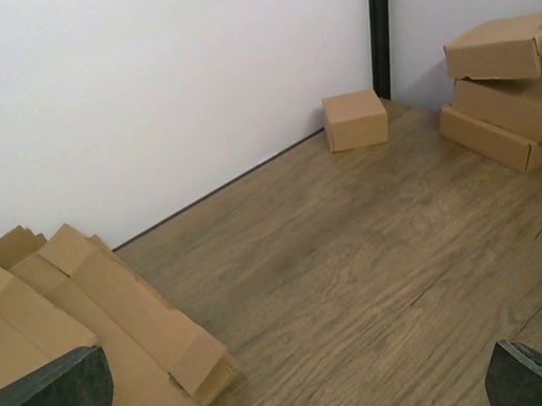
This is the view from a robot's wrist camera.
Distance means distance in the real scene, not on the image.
Prompt: What is the Euclidean distance between the point at (323, 392) and the point at (366, 377)? Say it as you would aloud.
Response: Five centimetres.

Prompt: Which is farther out, the point at (323, 392) or the point at (477, 212)?
Response: The point at (477, 212).

Prompt: quick check: the point at (366, 377) or the point at (284, 220) closer to cam?
Response: The point at (366, 377).

Prompt: Is it the point at (168, 396) or the point at (423, 277) that's closer to the camera?
Response: The point at (168, 396).

Prompt: Say the depth of the point at (137, 155). Say it as you would aloud.
Response: Sixty-six centimetres.

